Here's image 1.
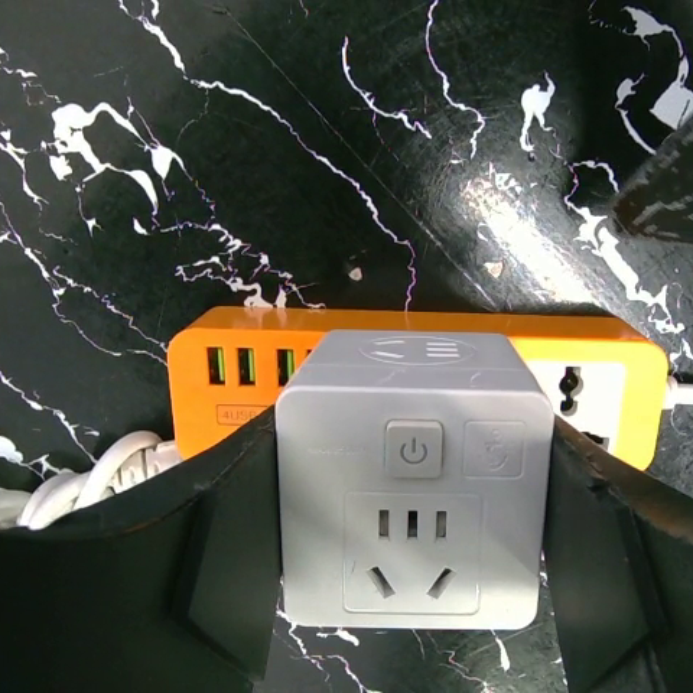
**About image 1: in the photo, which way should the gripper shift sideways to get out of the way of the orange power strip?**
Right.

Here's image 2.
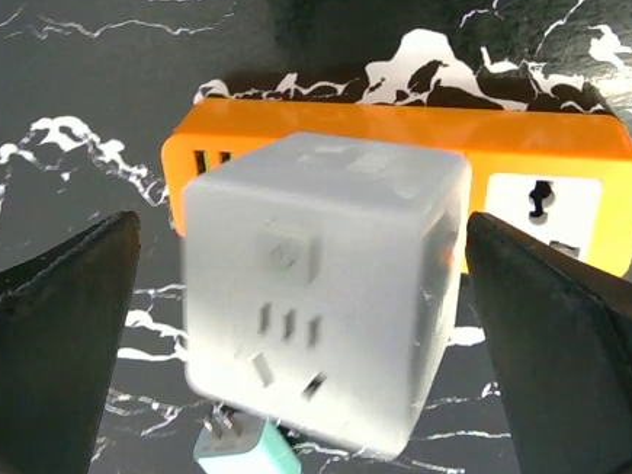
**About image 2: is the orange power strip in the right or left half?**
Right.

